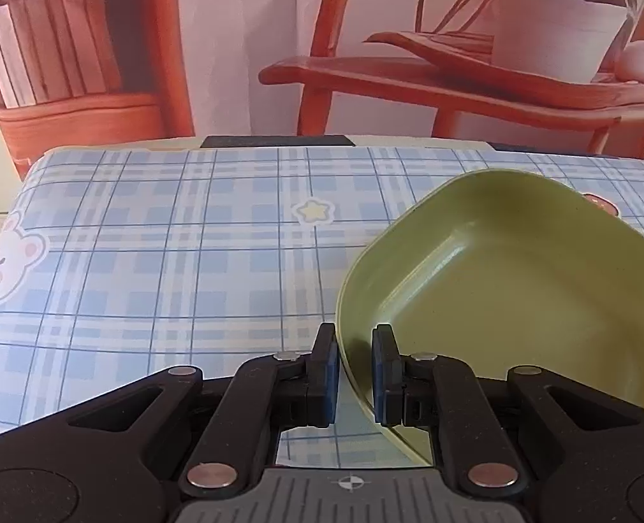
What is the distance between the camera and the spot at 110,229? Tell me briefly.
Somewhere near 21.0 cm.

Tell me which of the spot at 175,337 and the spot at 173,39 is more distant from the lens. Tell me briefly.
The spot at 173,39 lies farther out.

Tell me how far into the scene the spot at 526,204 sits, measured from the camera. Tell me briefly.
It's about 18.4 cm away.

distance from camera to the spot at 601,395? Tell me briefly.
The spot at 601,395 sits about 7.7 cm away.

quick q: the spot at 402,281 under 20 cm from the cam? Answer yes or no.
Yes.

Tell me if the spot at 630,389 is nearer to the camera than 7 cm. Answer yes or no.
No.

